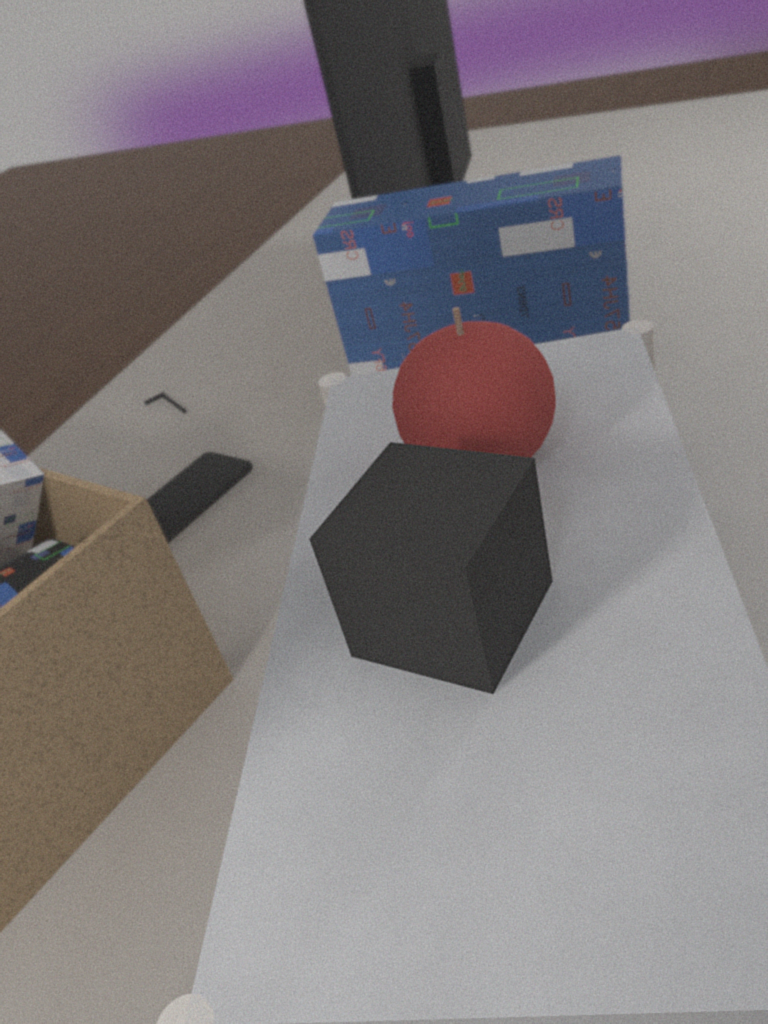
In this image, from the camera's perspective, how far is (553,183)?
50.0cm

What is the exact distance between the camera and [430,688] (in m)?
0.266

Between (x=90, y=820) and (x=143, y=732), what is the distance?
6.2 centimetres

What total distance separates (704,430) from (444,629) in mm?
570

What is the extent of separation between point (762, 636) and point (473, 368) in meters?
0.353

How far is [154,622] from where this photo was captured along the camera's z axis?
22.10 inches

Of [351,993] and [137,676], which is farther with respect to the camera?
[137,676]

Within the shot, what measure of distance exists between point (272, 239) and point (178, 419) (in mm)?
564

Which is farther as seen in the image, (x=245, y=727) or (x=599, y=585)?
(x=245, y=727)

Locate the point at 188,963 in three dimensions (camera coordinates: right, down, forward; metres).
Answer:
(-0.107, 0.247, 0.470)

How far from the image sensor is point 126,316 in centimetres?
313.2

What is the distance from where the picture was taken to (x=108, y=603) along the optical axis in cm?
52.8

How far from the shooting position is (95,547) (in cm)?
51.2

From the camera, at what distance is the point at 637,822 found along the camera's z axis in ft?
0.710

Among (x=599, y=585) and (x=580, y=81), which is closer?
(x=599, y=585)

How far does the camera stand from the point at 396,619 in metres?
0.259

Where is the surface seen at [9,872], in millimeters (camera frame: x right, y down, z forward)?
(-221, 213, 508)

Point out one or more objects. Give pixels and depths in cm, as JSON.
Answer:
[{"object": "phone", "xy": [195, 491], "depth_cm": 84.0}]
